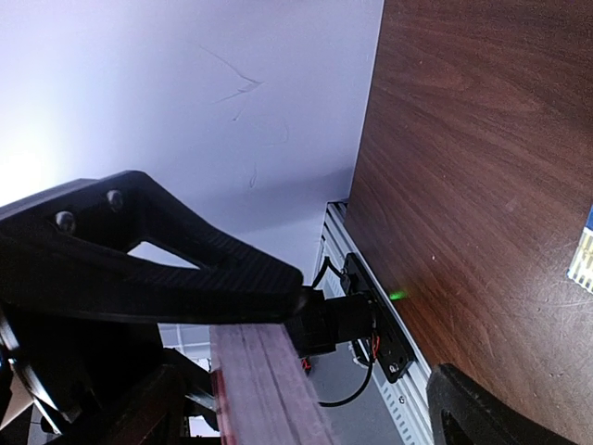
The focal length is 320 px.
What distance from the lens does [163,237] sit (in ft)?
0.310

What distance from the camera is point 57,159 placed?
39.2cm

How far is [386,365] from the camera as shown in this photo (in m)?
0.371

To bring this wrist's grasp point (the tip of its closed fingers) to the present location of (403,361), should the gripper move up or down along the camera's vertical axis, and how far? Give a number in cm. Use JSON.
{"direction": "down", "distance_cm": 11.2}

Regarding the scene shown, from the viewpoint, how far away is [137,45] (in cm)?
33.6

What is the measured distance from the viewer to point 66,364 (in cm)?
7.6

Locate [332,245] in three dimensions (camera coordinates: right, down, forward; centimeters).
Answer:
(5.6, 4.5, 56.1)

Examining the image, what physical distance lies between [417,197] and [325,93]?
221 mm

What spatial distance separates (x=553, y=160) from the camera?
160 mm

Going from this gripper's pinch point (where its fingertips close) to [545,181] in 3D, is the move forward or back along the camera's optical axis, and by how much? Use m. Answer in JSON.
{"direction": "forward", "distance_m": 0.076}

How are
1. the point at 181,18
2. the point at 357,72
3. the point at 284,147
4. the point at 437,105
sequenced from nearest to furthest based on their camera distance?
1. the point at 437,105
2. the point at 181,18
3. the point at 357,72
4. the point at 284,147

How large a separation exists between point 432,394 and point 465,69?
254 millimetres

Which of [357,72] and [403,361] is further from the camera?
[357,72]

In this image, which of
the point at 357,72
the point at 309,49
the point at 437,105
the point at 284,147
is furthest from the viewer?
the point at 284,147

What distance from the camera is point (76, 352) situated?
0.081 metres

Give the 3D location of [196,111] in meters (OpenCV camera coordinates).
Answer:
(-0.149, -0.156, 0.416)

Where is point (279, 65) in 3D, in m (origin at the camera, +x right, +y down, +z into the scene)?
(-0.030, -0.215, 0.401)

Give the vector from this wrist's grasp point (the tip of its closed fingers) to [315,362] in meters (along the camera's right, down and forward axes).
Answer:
(0.033, 0.284, 0.610)

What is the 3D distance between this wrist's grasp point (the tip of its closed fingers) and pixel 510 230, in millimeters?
198

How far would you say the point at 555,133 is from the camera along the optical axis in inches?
6.12

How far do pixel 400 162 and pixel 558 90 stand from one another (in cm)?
20.7

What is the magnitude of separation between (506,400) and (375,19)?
454 millimetres

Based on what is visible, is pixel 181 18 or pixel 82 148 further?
pixel 82 148

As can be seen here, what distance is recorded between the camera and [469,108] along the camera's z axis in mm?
231

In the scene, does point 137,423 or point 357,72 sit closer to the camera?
point 137,423

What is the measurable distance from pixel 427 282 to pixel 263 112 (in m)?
0.320

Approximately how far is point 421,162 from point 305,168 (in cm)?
23.8
